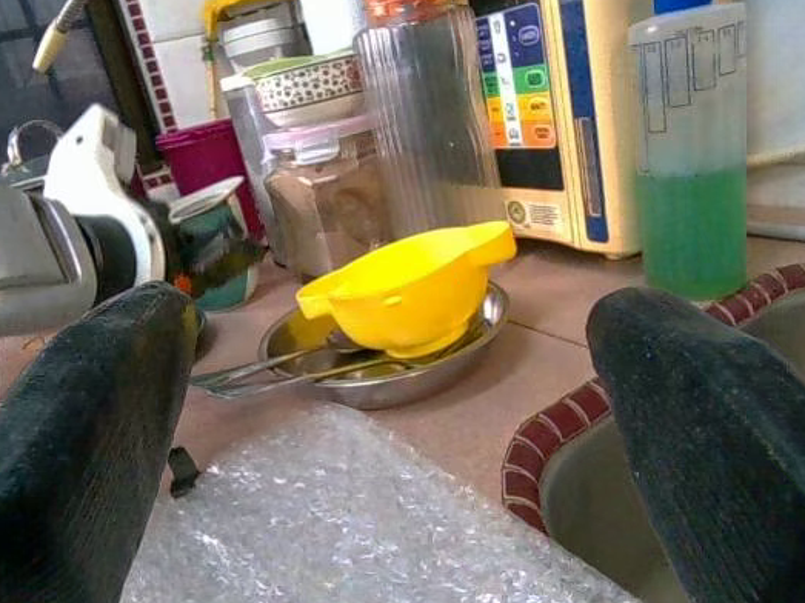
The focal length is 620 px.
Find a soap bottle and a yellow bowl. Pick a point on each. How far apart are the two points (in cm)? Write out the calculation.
Soap bottle: at (688, 49), depth ≈ 33.1 cm
Yellow bowl: at (405, 302), depth ≈ 35.1 cm
Gap in the image plane ≈ 20.4 cm
Depth gap = 35.1 − 33.1 = 2.0 cm
Total distance = √(gap in the image plane² + depth gap²) = √(20.4² + 2.0²) = 20.5 cm
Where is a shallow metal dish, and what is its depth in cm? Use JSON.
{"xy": [394, 383], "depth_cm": 33.2}
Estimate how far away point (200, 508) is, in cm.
27.8
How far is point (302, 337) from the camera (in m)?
0.415
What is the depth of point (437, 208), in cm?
49.9
